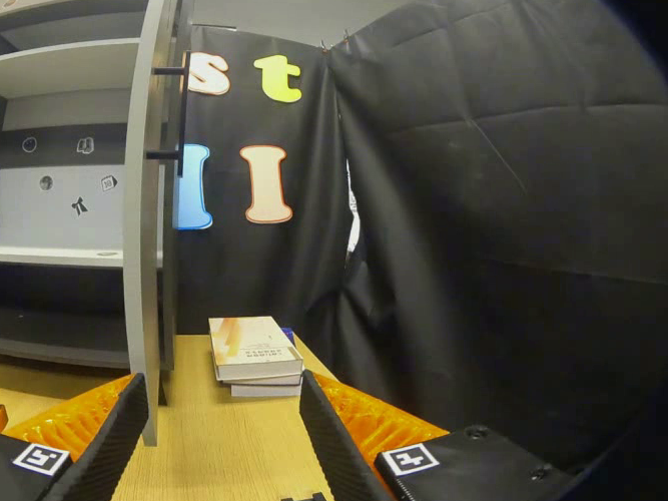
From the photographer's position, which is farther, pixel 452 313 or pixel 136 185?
pixel 452 313

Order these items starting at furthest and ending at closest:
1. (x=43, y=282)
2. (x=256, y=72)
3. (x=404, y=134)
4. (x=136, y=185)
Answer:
(x=256, y=72)
(x=404, y=134)
(x=43, y=282)
(x=136, y=185)

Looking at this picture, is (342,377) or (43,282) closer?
(43,282)

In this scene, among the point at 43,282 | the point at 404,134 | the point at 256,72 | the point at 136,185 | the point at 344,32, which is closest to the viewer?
the point at 136,185

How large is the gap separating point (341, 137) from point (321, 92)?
0.237 metres

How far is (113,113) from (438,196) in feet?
2.770

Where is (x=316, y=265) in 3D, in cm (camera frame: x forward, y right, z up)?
(115.2, -6.0, -5.9)

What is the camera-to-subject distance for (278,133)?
3.490 feet

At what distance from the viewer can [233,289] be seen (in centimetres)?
98.8

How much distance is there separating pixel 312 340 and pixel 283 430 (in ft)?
2.203

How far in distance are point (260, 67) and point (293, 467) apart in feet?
4.488

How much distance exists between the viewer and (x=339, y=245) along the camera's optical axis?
3.908 ft

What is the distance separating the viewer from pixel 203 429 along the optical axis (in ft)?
1.512

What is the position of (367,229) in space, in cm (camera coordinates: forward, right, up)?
(110.3, 11.7, 7.8)

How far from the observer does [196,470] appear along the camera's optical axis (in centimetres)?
35.6

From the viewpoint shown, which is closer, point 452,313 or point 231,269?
point 452,313

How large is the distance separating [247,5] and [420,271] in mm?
1437

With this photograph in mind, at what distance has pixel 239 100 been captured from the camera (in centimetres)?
97.9

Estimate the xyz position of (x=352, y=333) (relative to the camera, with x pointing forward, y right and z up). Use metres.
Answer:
(1.126, 0.078, -0.333)

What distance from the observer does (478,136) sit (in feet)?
2.226

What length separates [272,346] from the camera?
2.211 feet

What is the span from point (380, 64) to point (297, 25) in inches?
22.80

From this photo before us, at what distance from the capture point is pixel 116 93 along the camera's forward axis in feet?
1.756
